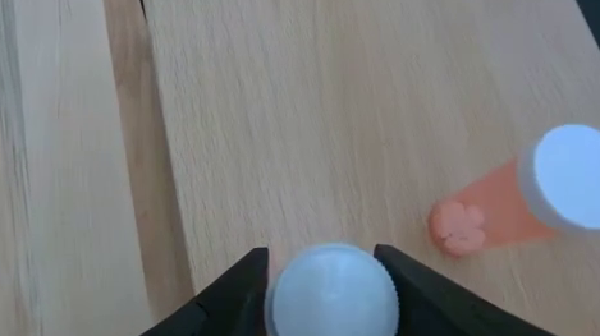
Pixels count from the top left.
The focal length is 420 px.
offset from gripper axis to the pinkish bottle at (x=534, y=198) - Right by 1.9 in, up by 0.8 in
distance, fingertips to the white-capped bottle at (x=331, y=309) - 1.2 in
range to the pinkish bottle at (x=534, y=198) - 3.8 in
